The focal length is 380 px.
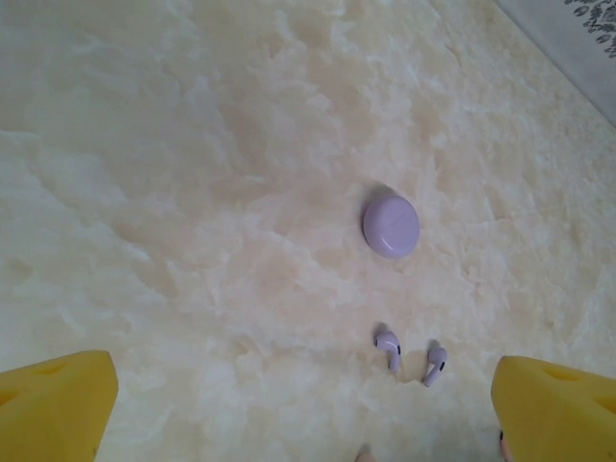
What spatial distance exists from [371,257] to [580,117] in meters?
0.446

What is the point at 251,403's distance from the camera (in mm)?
230

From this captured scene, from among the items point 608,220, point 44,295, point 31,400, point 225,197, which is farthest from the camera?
point 608,220

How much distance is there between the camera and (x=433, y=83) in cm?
36.2

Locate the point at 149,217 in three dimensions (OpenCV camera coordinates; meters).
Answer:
(-0.086, -0.010, 0.213)

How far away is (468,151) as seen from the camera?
14.80 inches

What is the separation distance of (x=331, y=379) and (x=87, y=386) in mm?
203

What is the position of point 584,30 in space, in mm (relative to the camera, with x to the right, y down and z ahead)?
(368, -265, 487)

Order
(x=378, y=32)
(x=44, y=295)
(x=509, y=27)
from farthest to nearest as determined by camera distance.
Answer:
(x=509, y=27)
(x=378, y=32)
(x=44, y=295)

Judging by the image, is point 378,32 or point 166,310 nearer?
point 166,310

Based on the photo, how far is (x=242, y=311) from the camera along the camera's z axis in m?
0.234

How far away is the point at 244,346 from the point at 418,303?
0.506 feet

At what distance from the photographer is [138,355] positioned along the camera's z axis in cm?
20.1

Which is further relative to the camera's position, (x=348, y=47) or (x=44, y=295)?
(x=348, y=47)

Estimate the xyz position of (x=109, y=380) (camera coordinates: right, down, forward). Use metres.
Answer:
(-0.047, 0.036, 0.092)

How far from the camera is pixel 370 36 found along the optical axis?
1.063ft

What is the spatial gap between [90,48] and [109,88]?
0.076ft

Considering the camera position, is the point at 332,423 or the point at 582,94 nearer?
the point at 332,423

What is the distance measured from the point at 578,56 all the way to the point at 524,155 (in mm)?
225

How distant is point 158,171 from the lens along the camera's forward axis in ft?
0.718

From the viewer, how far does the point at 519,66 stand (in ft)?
1.484

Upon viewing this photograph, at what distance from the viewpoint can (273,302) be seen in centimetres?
24.6

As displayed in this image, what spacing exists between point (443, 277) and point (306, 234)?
14.4 cm
